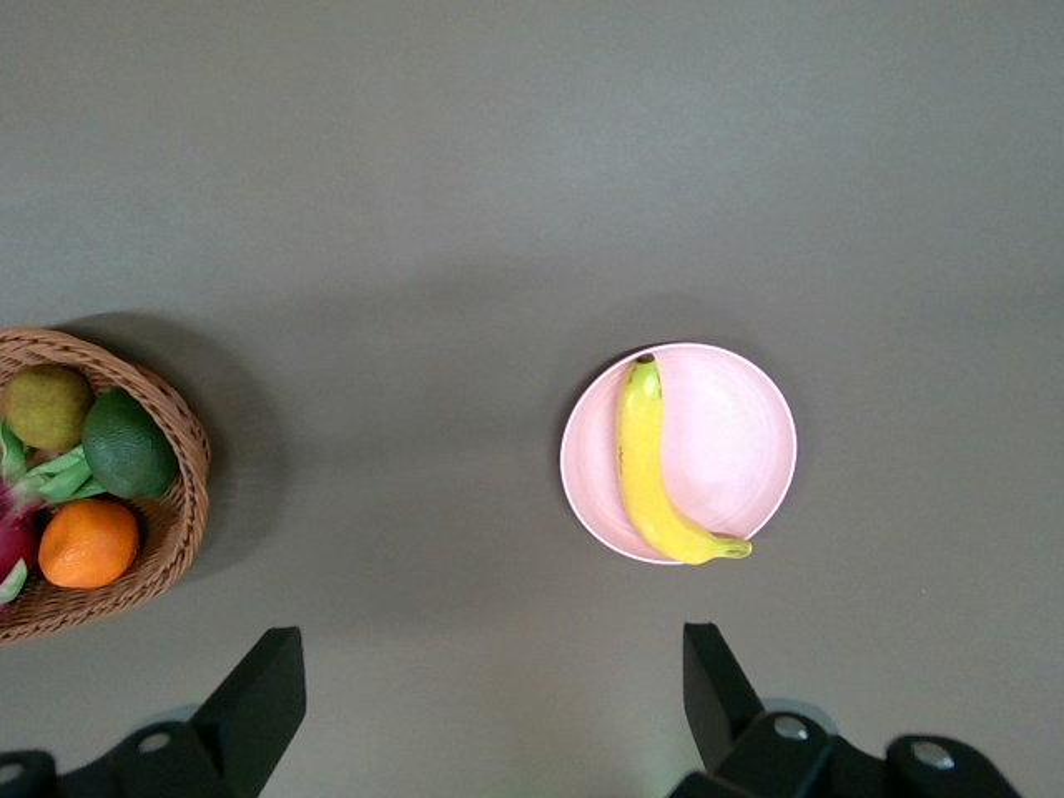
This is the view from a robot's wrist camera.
the green fruit @ (130,458) width, estimated: 5.8 centimeters
depth reading for the pink plate @ (729,441): 55.5 centimeters
the green fruit @ (130,458) estimated length: 8.4 centimeters
